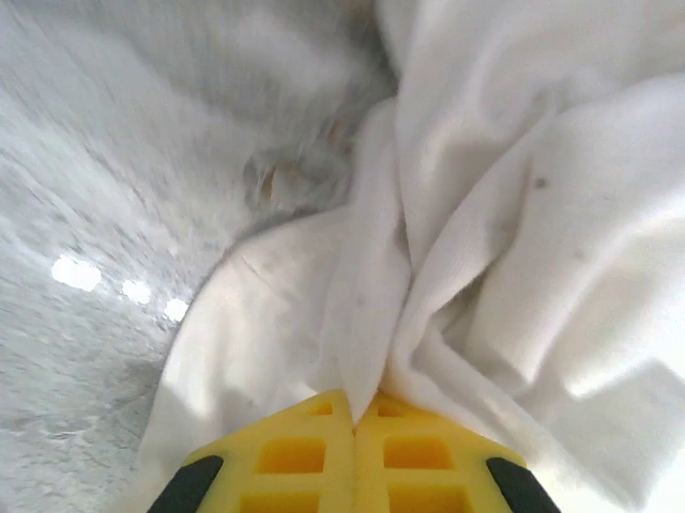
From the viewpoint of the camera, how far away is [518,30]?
11.1 cm

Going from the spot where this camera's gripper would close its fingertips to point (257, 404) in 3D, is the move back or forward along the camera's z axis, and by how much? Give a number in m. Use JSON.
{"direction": "forward", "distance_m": 0.057}

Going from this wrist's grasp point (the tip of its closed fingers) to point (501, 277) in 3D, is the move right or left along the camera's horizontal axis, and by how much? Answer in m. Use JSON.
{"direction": "right", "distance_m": 0.033}

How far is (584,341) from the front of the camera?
9.6cm

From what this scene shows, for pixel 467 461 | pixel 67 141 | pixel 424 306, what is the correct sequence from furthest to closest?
pixel 67 141
pixel 424 306
pixel 467 461

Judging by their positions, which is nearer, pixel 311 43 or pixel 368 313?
pixel 368 313

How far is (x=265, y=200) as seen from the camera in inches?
5.15

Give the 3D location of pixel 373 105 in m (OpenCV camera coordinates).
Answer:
(0.008, -0.046, 0.126)

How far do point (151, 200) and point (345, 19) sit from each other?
7.6cm

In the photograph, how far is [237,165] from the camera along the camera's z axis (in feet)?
0.411

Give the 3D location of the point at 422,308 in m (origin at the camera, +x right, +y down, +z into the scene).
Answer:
(0.016, 0.011, 0.088)

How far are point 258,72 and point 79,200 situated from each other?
2.49 inches

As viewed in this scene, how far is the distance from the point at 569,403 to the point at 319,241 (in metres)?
0.083

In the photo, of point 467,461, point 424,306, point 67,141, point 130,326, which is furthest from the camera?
point 130,326

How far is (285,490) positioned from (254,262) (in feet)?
0.286

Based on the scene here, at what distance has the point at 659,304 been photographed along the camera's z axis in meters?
0.094

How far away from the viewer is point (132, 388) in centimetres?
14.6

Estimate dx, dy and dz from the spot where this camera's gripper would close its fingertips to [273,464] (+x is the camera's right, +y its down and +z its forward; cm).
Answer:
(-1.4, 0.0, -2.3)

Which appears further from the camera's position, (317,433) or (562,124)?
(562,124)

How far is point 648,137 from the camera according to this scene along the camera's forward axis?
95mm

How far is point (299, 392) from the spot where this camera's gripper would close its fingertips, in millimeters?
61

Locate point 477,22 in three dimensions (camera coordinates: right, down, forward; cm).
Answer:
(3.4, -6.1, 10.9)

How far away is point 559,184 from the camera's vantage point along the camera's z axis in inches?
3.66

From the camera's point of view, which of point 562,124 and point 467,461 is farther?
point 562,124

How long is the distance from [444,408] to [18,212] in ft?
0.412

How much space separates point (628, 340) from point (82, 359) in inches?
6.26

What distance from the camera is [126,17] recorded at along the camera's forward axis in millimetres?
106
